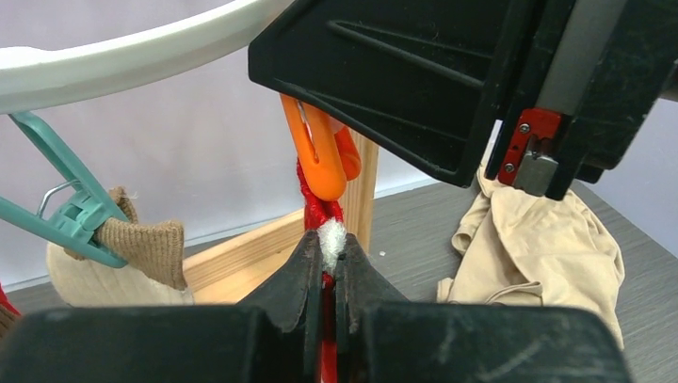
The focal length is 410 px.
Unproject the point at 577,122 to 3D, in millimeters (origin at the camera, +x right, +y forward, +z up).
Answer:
(41, 71, 12)

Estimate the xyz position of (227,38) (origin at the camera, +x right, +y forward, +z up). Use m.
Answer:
(-0.034, 0.125, 0.047)

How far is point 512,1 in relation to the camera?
7.2 centimetres

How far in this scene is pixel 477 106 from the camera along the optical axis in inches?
3.29

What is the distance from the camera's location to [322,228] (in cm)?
13.4

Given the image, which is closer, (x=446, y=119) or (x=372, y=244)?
(x=446, y=119)

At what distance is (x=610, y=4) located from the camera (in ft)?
0.220

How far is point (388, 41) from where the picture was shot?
3.83 inches

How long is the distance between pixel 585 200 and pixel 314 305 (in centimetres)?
71.8

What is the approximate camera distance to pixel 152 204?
54.0 cm

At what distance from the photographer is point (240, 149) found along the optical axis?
21.28 inches

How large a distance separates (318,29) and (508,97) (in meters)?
0.052

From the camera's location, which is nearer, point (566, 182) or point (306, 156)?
point (566, 182)

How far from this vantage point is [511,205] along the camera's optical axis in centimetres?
60.0

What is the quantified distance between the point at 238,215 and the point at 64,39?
1.011 ft

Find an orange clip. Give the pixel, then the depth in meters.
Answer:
(316,150), 0.132 meters

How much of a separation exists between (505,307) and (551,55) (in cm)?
5.9

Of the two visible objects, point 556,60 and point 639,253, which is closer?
point 556,60
